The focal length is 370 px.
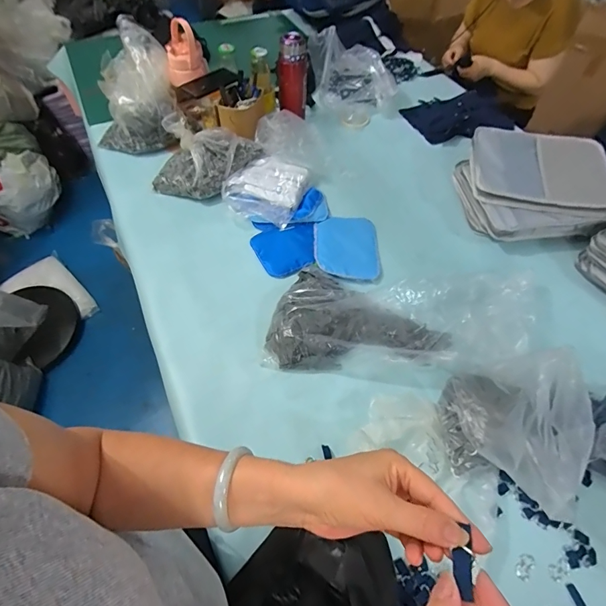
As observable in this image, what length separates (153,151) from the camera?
103.9 cm

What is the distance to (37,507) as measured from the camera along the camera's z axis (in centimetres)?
19.9

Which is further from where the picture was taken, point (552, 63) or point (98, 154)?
point (552, 63)

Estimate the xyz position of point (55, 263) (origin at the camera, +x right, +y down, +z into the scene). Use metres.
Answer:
(-1.037, -0.167, 1.571)

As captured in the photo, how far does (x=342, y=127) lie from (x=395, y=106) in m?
0.20

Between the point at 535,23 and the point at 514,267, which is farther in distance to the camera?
the point at 535,23

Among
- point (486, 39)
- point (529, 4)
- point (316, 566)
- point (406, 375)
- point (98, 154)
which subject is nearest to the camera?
point (316, 566)

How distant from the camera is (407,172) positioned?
1022mm

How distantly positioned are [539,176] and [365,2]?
961 mm

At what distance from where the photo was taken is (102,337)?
1.51 m

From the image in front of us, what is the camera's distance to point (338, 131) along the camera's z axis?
1092mm

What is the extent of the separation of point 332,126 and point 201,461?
103.4 cm

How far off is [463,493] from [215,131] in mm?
941

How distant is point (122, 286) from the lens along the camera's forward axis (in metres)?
1.72

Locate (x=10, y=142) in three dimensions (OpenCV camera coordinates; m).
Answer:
(-1.205, -0.661, 1.542)

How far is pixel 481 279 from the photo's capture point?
770mm

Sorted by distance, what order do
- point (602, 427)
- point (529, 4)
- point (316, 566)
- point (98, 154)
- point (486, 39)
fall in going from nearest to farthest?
point (316, 566) → point (602, 427) → point (98, 154) → point (529, 4) → point (486, 39)

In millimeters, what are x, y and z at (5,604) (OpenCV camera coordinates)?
(-132, 134, 166)

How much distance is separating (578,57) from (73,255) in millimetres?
2613

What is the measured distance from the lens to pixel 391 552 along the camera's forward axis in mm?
529

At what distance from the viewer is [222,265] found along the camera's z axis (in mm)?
843

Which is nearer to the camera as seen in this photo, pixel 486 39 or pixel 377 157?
pixel 377 157

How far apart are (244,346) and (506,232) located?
0.62 meters
